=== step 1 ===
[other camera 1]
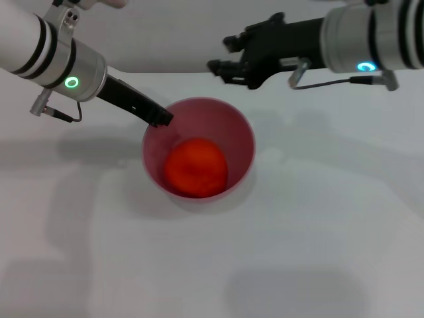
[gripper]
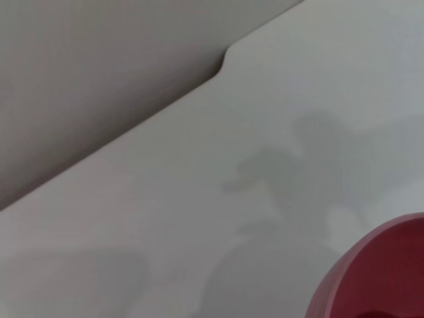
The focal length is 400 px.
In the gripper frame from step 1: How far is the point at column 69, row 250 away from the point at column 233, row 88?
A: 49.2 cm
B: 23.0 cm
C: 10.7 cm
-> B
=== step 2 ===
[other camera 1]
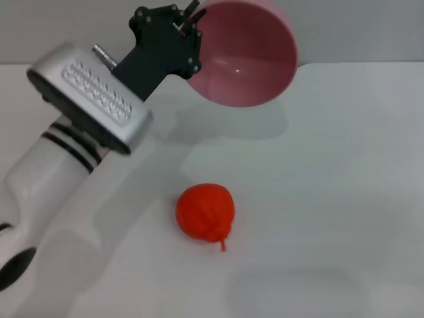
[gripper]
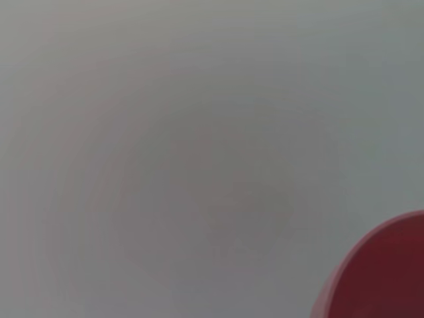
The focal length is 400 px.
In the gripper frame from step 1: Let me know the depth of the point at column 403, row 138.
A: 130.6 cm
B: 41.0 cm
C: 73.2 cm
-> B
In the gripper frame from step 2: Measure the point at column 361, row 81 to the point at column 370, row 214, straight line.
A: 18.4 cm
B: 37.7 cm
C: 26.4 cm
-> A
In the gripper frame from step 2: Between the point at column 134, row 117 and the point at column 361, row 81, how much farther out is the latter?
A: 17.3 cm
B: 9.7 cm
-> B
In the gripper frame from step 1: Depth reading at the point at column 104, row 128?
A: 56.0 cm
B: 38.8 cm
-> B
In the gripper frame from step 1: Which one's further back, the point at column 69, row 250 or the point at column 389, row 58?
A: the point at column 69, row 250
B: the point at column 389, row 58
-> B
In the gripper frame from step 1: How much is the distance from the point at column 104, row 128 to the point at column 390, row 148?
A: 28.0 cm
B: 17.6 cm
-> A
